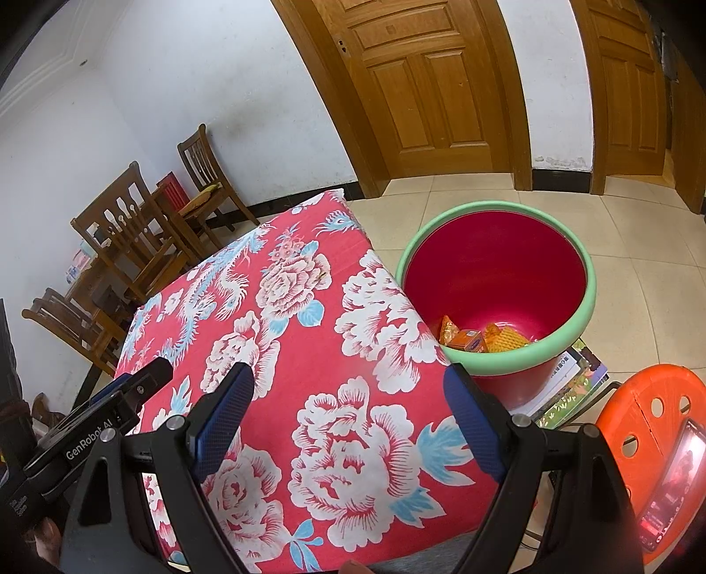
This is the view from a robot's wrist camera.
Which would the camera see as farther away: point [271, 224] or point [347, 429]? point [271, 224]
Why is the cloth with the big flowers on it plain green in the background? The flowered cloth actually has a red background, not a green one.
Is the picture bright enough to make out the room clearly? Yes, it's well lit.
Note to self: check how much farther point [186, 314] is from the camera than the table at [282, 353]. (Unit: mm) 142
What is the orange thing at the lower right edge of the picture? It looks like an orange plastic seat or stool with round holes in it, with a phone-like device resting on it.
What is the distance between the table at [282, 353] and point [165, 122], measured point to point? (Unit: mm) 2398
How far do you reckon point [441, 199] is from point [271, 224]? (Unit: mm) 1095
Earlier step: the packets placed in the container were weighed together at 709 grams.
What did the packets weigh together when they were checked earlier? They weighed 709 grams together.
